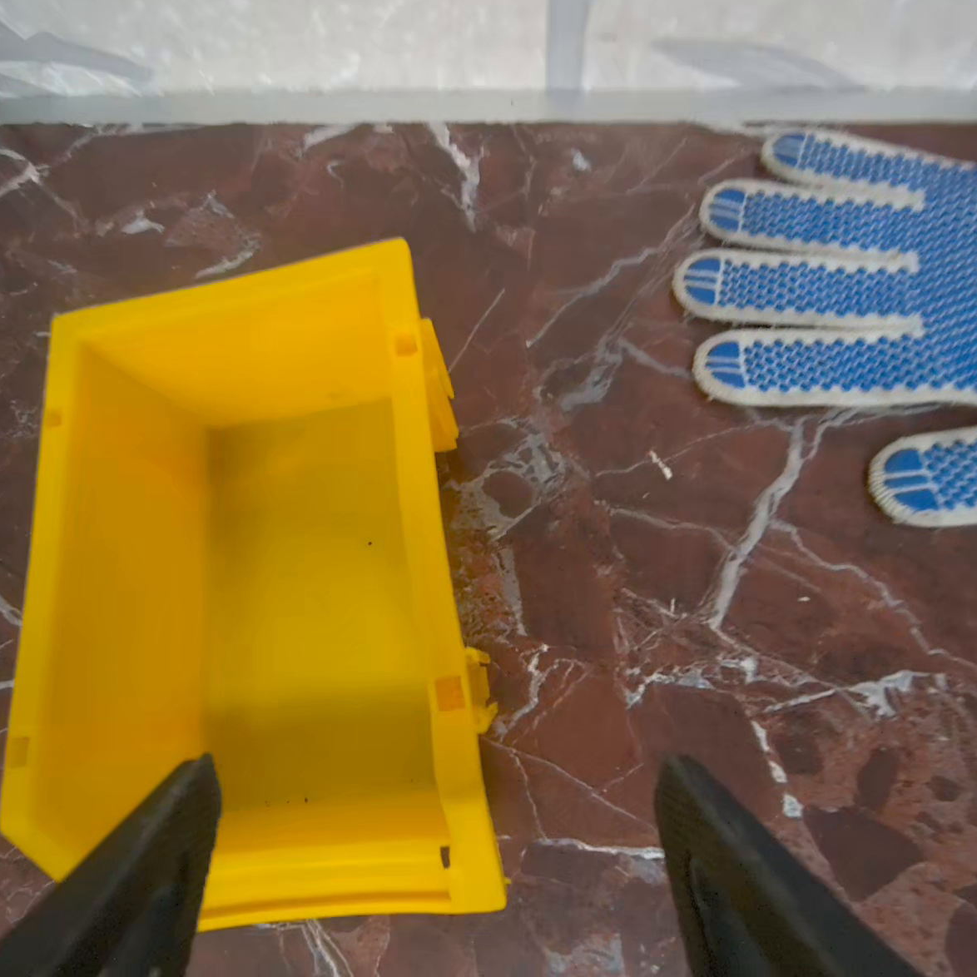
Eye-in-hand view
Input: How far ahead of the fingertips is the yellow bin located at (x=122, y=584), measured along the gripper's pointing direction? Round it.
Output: 9 centimeters.
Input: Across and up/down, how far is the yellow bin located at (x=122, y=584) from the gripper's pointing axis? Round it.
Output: Left: 10 centimeters, then down: 3 centimeters.
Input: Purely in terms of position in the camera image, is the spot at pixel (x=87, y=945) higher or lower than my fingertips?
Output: Lower.
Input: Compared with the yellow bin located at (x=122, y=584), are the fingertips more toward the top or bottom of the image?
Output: Bottom.
